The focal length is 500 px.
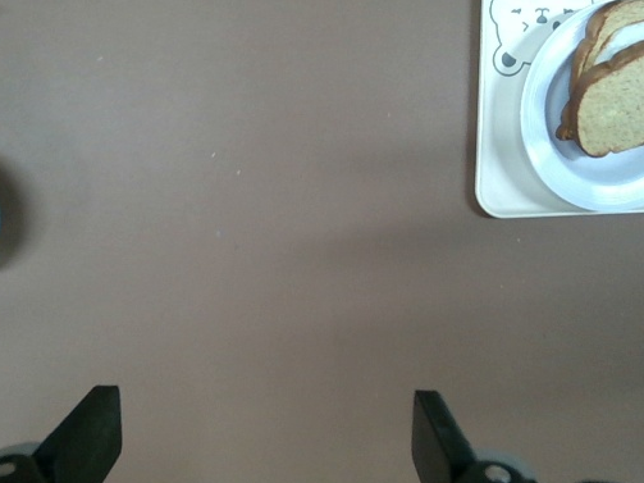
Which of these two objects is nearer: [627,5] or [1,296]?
[627,5]

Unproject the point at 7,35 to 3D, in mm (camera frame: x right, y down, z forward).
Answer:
(-316, -206, 474)

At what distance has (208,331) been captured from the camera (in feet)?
1.836

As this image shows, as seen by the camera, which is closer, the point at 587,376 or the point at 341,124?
the point at 341,124

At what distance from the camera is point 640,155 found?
57.9 centimetres

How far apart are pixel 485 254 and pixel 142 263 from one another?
1.272 ft

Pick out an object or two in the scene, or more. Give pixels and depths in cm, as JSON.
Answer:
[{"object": "plate", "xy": [616, 180], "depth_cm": 58.0}]

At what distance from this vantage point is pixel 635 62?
472 mm

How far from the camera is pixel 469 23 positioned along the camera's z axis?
0.529 metres

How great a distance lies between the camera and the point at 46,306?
20.95 inches

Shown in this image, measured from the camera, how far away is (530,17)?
0.534 meters

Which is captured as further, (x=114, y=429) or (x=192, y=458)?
(x=192, y=458)

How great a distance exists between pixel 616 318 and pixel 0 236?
28.03 inches

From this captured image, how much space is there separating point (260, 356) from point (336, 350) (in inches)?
3.46

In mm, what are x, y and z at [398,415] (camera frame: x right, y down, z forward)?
(92, 210, 609)

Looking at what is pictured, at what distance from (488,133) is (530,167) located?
0.064 metres

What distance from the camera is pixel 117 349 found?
1.809 feet

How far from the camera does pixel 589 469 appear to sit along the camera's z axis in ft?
2.131
